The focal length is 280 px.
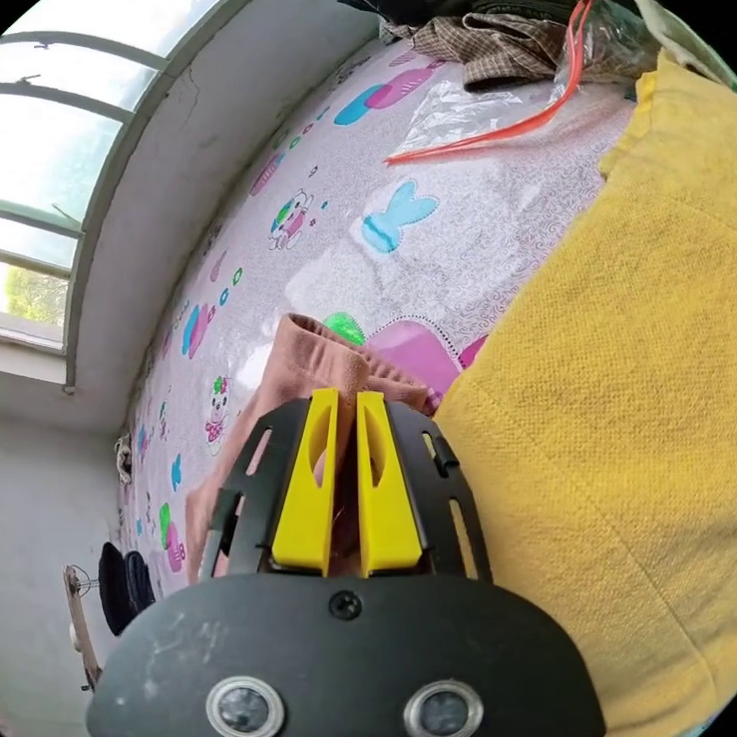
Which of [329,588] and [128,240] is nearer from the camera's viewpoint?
[329,588]

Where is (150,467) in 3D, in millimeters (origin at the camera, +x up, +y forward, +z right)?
(-310, 692, -703)

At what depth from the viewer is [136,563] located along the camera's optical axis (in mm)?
576

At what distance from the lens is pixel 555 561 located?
7.1 cm

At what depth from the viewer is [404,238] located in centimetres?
24.7

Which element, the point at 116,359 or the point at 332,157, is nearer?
the point at 332,157

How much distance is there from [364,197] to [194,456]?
0.506 metres

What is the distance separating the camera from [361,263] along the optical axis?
0.273m

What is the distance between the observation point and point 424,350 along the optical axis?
20.7 centimetres

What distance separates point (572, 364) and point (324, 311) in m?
0.240

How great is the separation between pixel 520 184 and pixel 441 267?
10.1 cm

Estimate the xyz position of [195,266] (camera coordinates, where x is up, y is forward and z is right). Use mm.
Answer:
(347, 785, -562)

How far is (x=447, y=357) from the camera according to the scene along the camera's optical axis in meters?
0.194

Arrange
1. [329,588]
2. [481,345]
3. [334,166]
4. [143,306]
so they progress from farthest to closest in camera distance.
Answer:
[143,306] > [334,166] > [481,345] > [329,588]

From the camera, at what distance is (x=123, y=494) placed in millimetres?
1115

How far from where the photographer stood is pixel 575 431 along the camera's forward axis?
90 millimetres

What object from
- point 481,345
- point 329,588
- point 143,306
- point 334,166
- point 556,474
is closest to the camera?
point 329,588

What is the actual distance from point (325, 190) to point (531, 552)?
44.7cm

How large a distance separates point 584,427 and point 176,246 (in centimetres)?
120.3

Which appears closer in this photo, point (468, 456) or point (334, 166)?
point (468, 456)

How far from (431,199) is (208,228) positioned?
0.908 metres

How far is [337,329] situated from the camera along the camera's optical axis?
27.0 cm

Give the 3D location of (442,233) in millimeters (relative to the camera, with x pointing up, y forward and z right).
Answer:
(115, 222, 64)
